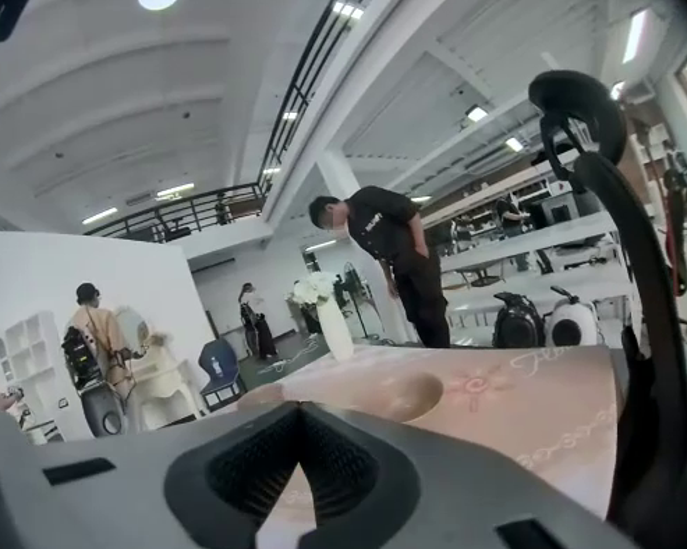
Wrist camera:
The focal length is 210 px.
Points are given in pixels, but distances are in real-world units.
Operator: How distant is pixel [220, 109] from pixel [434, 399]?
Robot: 22.2 feet
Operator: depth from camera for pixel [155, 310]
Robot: 5.8 feet
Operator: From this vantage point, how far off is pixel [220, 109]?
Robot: 13.7 feet
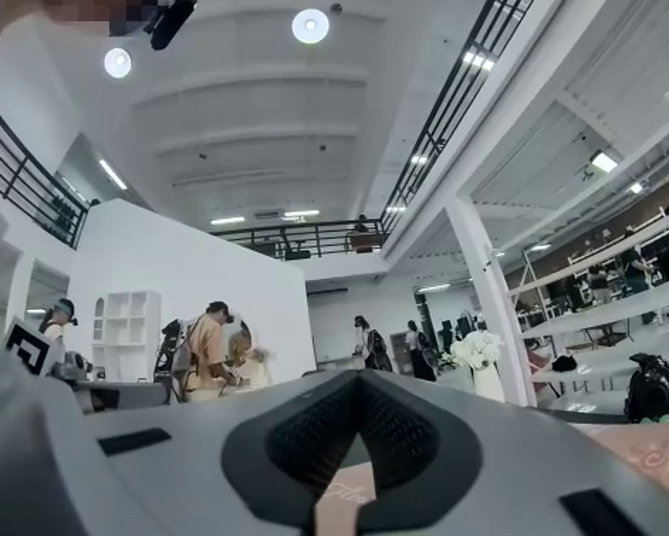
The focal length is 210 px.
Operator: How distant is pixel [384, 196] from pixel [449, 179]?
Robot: 19.7 feet
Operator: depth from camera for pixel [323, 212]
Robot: 27.8 feet
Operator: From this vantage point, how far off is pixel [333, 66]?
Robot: 11.8 feet
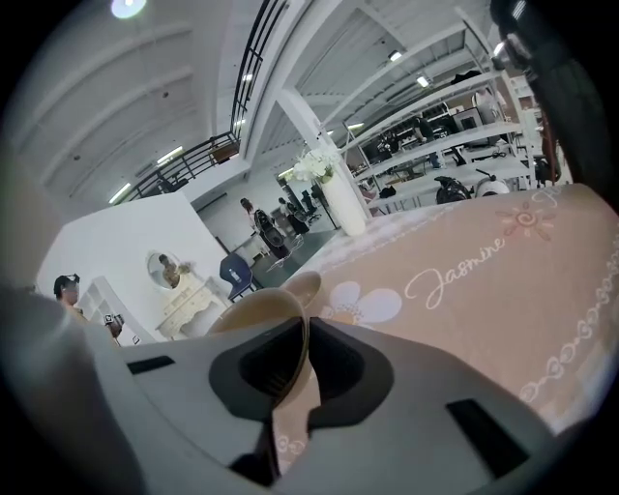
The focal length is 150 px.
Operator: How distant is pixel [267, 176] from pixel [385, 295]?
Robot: 18.5 feet
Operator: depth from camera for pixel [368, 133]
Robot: 4.2 feet
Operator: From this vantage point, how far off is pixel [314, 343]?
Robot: 0.3 feet
